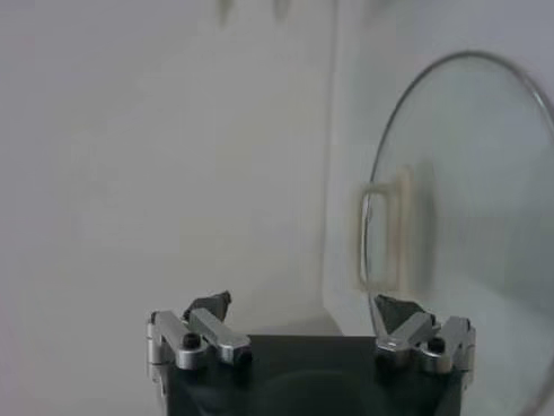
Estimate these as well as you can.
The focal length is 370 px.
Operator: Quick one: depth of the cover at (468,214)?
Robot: Approx. 28.1 cm.
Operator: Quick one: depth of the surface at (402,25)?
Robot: Approx. 37.3 cm.
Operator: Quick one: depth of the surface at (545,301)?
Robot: Approx. 21.1 cm.
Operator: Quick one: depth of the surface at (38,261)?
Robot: Approx. 61.7 cm.
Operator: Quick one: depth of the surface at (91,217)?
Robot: Approx. 61.7 cm.
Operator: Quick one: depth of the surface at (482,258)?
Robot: Approx. 26.7 cm.
